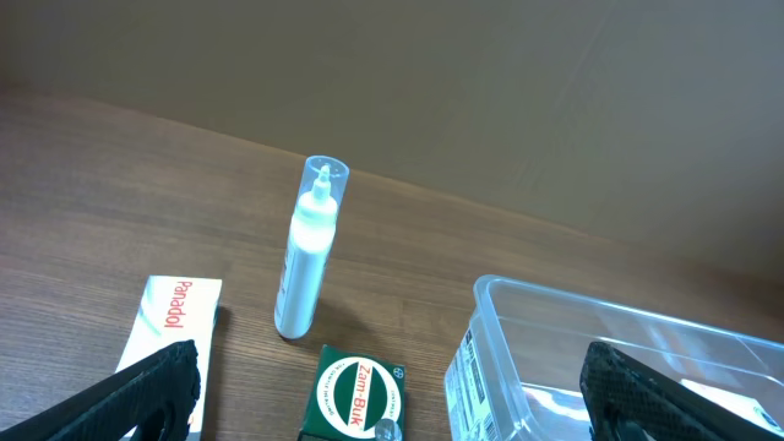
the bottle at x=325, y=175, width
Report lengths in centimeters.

Roughly 2.8 cm

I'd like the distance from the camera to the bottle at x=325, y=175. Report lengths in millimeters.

Roughly 256 mm

